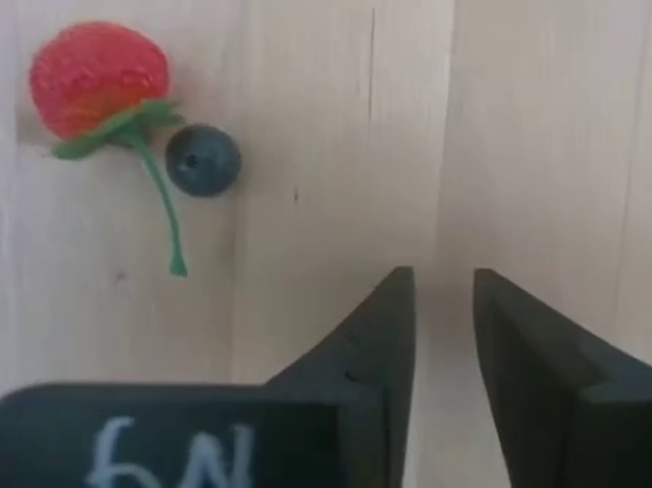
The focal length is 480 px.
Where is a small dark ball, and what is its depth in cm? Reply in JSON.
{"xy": [201, 159], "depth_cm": 10.3}
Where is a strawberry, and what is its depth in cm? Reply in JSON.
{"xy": [97, 79], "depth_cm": 9.4}
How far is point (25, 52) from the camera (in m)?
0.105
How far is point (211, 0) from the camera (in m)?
0.108
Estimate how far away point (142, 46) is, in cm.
9.9
